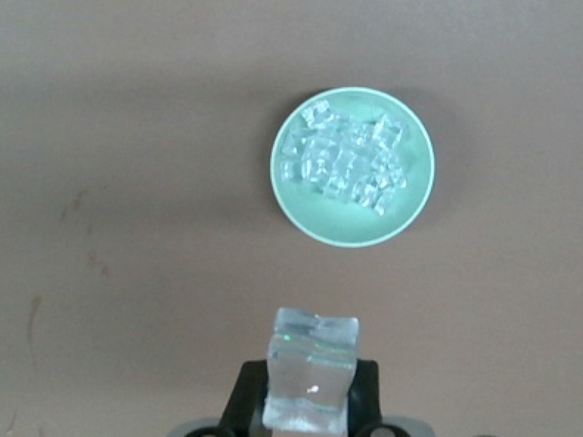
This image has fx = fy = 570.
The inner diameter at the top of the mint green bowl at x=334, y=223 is 5.1 inches.
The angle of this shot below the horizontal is 70 deg.
